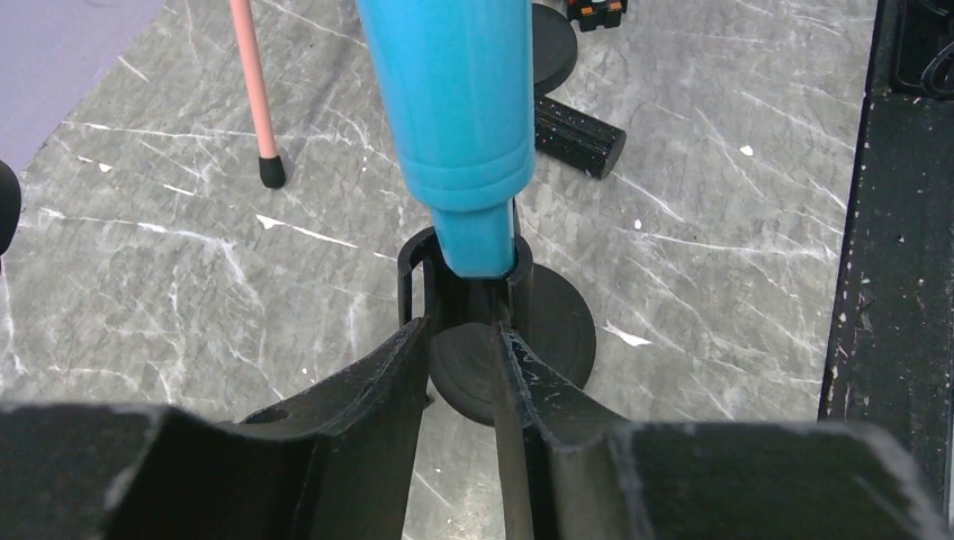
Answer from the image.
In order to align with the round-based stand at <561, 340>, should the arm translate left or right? right
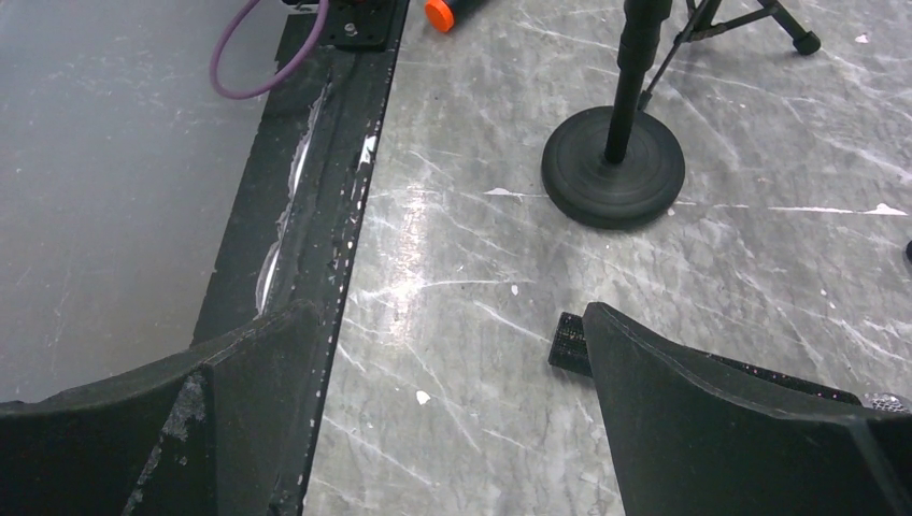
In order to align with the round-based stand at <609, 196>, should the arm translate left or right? right
